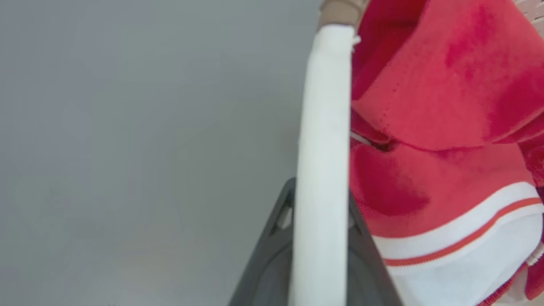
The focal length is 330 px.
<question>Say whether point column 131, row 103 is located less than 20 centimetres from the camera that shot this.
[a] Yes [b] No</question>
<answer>b</answer>
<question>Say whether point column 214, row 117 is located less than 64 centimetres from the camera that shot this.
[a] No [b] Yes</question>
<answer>b</answer>
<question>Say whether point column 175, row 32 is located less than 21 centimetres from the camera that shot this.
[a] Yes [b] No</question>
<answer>b</answer>
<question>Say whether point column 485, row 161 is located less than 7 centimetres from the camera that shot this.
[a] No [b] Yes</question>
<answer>a</answer>
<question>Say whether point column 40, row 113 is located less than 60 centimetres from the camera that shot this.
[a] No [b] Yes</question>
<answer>b</answer>
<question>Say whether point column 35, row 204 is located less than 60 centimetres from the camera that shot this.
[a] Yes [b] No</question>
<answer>a</answer>
